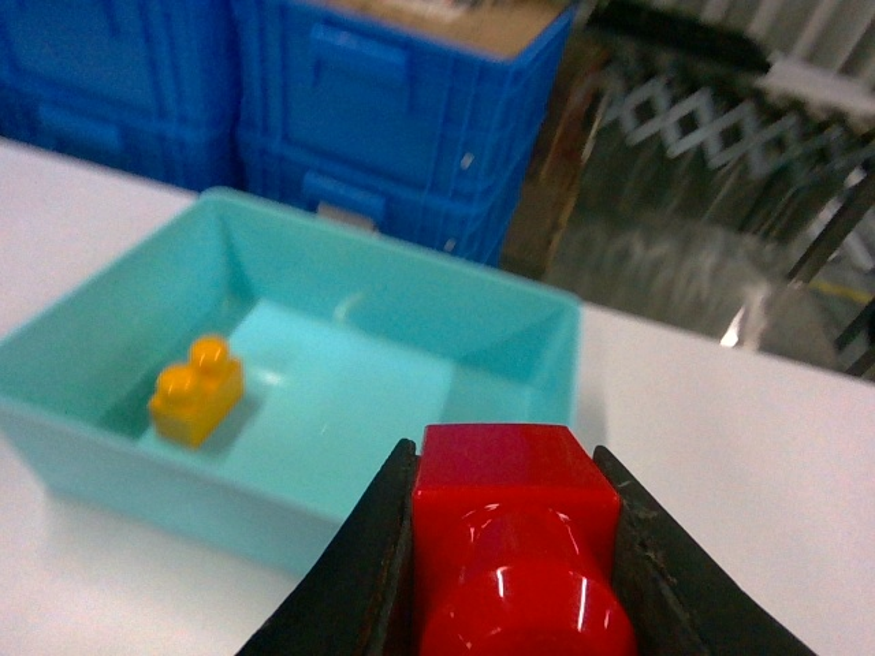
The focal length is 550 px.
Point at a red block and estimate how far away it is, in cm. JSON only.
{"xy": [514, 509], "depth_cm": 7.9}
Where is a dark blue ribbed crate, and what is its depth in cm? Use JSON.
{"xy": [469, 228], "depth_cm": 63.4}
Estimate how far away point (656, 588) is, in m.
0.067
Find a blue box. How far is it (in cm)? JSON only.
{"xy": [417, 110], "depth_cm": 56.7}
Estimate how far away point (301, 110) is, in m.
0.609
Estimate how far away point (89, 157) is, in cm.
67.2
